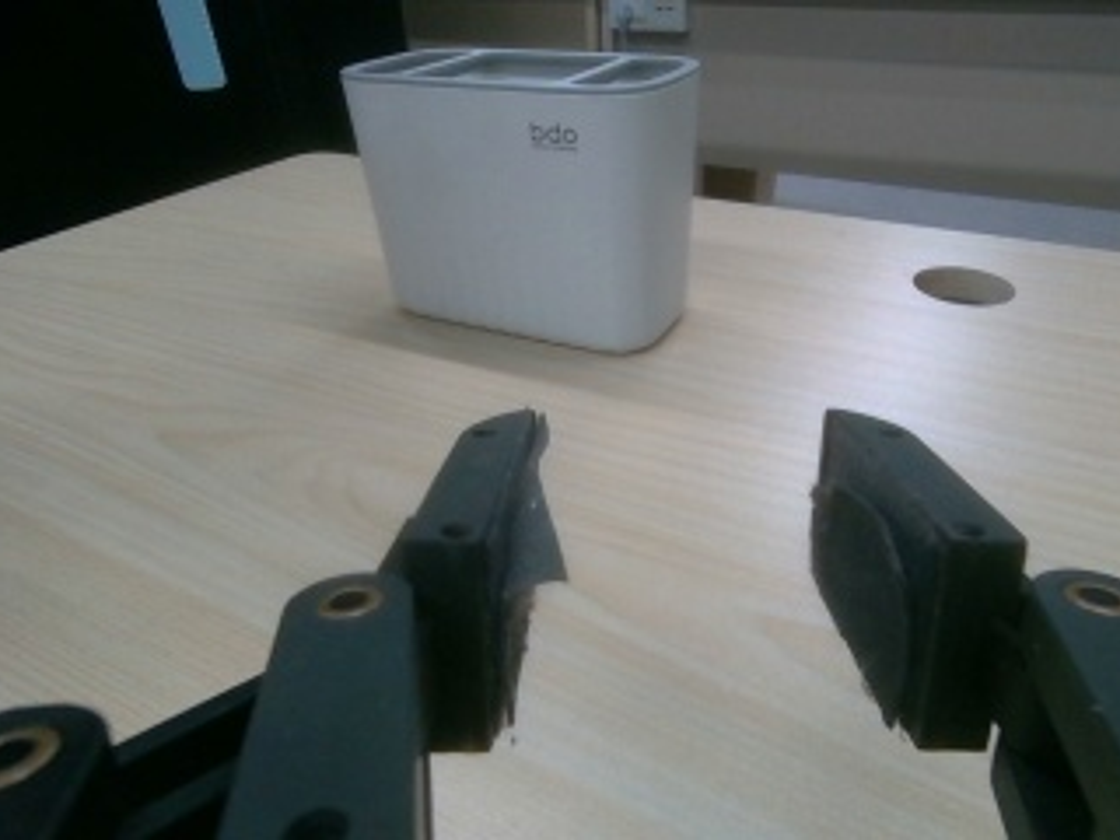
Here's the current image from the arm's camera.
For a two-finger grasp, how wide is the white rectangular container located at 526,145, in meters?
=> ~0.145 m
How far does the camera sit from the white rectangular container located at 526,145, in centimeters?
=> ~29.4 cm
